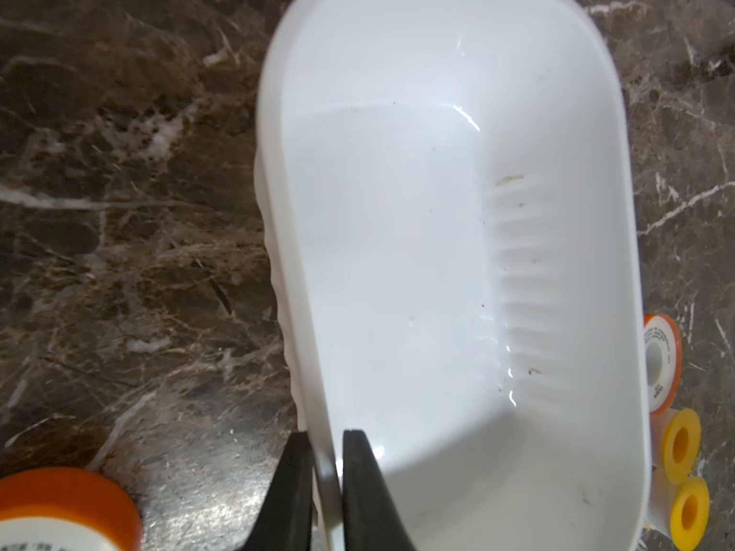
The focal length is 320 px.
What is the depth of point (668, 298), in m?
0.295
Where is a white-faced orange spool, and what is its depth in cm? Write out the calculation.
Position in the image: (662, 334)
Opposite edges: (661, 314), (666, 408)
Span in the image = √((666 − 661)² + (408 − 314)²) = 94 px
Real span ≈ 7.1 cm
Depth = focal length × real span ÷ span in the image = 320 × 7.1 ÷ 94 = 24.2 cm
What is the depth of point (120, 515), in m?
0.115
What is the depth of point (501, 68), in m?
0.155
